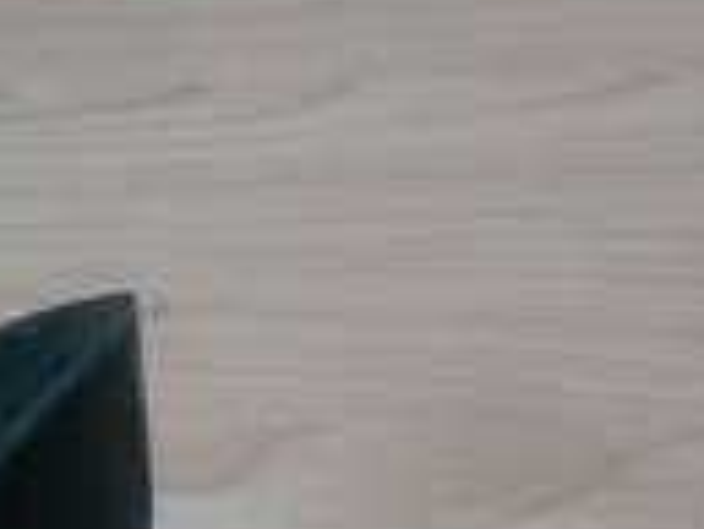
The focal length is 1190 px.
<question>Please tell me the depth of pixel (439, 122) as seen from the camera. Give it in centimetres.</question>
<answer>24.3cm.</answer>
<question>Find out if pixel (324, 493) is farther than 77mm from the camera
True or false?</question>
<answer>True.</answer>
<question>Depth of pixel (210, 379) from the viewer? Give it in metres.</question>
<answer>0.199m.</answer>
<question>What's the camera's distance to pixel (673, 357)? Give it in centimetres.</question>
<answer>18.2cm.</answer>
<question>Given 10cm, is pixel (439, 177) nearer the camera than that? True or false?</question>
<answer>False.</answer>
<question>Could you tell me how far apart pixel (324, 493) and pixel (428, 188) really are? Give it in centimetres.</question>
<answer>7.4cm.</answer>
